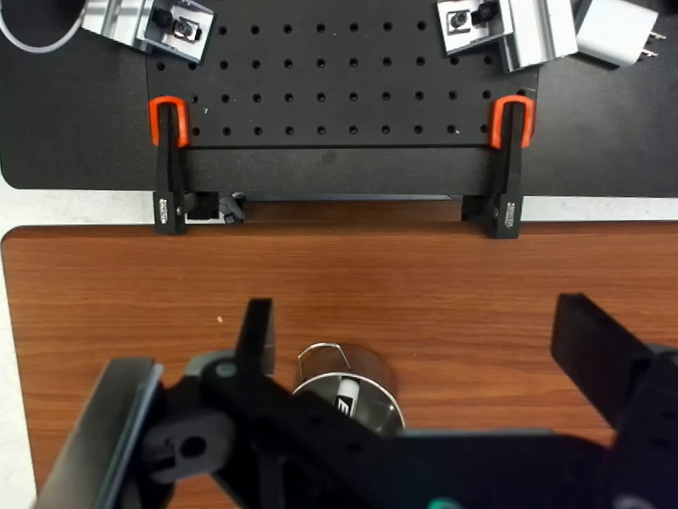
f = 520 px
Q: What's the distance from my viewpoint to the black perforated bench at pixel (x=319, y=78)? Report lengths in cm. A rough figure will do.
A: 41 centimetres
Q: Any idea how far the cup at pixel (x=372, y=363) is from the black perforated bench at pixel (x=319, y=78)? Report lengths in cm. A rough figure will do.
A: 23 centimetres
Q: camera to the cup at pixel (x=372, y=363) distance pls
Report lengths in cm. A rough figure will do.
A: 41 centimetres
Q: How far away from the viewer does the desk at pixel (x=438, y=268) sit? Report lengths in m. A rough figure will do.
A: 0.43 metres
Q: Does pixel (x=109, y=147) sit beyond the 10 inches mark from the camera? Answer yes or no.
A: Yes
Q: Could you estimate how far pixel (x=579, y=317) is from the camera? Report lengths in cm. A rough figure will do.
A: 15 centimetres
